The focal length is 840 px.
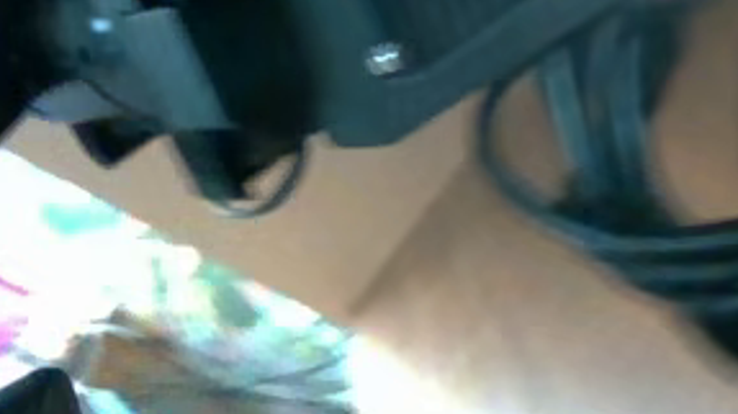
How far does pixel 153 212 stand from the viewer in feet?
2.876

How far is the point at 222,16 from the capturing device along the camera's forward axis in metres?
0.165

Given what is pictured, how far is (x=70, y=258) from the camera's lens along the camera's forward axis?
2520 mm

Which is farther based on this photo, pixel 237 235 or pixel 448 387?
pixel 237 235

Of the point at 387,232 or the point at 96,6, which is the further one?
the point at 387,232

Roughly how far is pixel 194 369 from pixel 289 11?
2.631m

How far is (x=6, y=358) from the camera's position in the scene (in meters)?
2.342

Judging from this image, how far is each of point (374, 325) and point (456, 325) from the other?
0.567 ft

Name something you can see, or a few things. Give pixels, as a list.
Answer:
- cables (729,253)

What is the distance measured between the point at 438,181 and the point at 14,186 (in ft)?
6.003

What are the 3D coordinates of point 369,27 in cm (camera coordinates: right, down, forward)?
(0.0, -3.6, 16.7)

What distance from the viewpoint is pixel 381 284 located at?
92.4 centimetres

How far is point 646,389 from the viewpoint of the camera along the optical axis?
483mm

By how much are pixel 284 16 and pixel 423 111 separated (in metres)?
0.034

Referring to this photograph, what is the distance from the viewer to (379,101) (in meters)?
0.175

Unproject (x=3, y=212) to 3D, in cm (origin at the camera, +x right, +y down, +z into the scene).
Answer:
(-97.2, 0.6, 243.4)

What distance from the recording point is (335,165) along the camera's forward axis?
34.95 inches

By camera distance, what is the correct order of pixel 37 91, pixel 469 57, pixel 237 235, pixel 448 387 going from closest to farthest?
1. pixel 469 57
2. pixel 37 91
3. pixel 448 387
4. pixel 237 235
